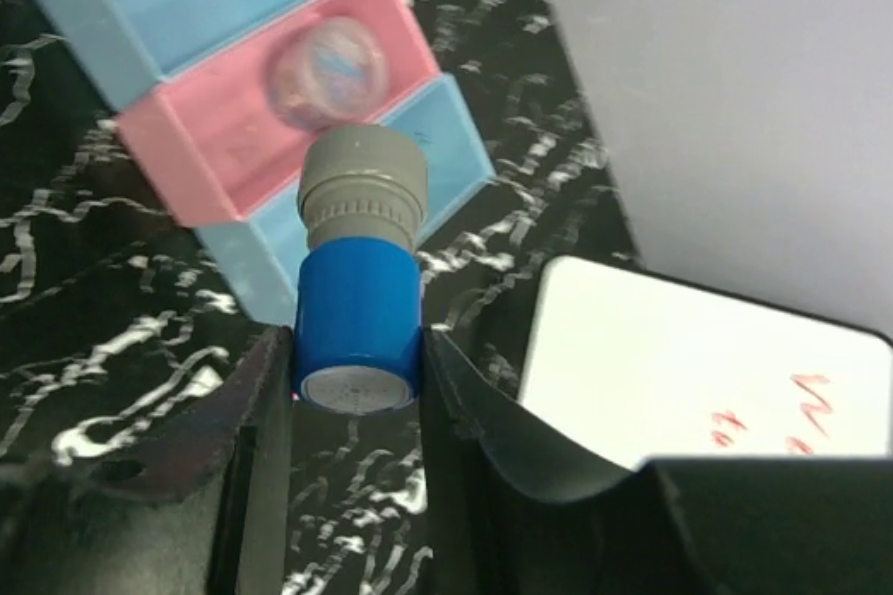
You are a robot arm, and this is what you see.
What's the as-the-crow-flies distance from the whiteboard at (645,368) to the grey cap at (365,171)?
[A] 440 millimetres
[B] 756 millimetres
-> [A] 440 millimetres
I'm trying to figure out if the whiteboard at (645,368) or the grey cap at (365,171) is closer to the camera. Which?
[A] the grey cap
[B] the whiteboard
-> [A] the grey cap
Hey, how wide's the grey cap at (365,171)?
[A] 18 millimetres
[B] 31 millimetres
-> [B] 31 millimetres
